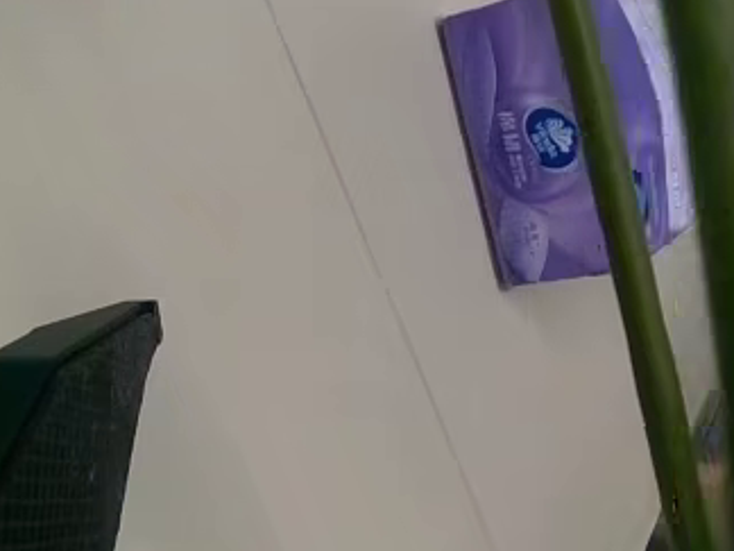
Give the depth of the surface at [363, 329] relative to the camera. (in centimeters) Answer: 30.8 cm
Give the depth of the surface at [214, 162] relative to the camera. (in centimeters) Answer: 25.8 cm
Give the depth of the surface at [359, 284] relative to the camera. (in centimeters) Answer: 31.0 cm
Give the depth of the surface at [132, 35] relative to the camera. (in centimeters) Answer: 23.7 cm
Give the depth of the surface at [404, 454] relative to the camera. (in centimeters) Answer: 31.9 cm
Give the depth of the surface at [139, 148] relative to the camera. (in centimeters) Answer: 23.5 cm
